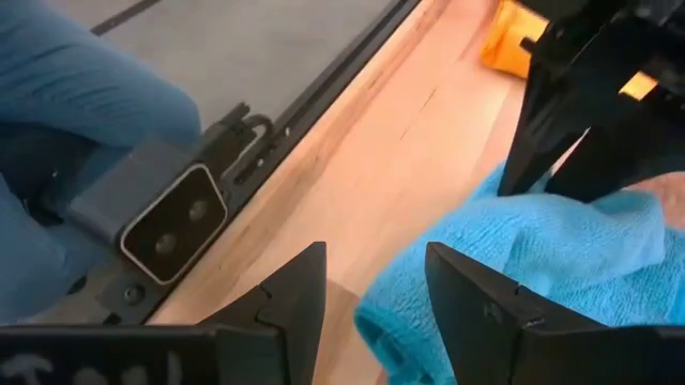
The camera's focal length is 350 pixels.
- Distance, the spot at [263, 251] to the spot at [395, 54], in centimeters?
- about 18.9 centimeters
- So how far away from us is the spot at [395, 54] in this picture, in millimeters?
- about 273 millimeters
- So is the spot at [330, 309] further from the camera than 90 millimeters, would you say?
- yes
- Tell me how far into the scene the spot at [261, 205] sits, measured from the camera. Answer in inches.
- about 7.4 inches
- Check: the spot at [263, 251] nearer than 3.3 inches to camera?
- no
